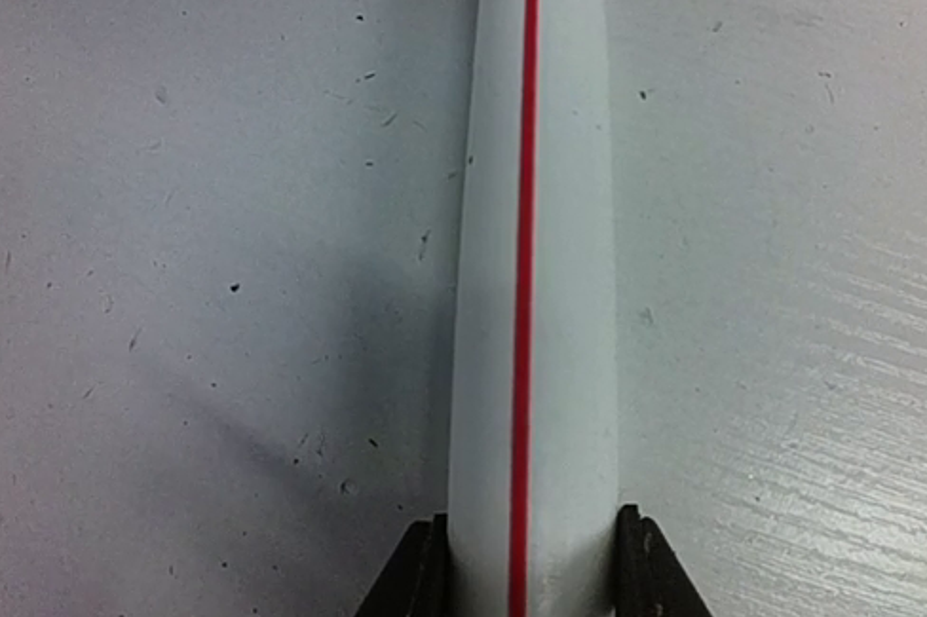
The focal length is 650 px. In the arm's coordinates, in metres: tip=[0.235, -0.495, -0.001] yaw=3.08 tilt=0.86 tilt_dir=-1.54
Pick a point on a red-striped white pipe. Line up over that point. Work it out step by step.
Red-striped white pipe: pixel (536, 384)
Where the gripper would land: (540, 543)
Error right in the image ≈ 0.000 m
Error up in the image ≈ 0.025 m
Image right, in the arm's axes = (cos(yaw), sin(yaw)) = (cos(3.08), sin(3.08)) = (-0.998, 0.062)
Image up, in the arm's axes = (-sin(yaw), cos(yaw)) = (-0.062, -0.998)
Move = error right * image right + error up * image up = 0.000 * (-0.998, 0.062) + 0.025 * (-0.062, -0.998) = (-0.002, -0.025) m
New position = tip + move = (0.235, -0.495) + (-0.002, -0.025) = (0.233, -0.520) m
Length of the move = sqrt((-0.002)^2 + (-0.025)^2) = 0.025 m
Lined up before moving (within 0.02 m)? 0.025 >= 0.02, so no
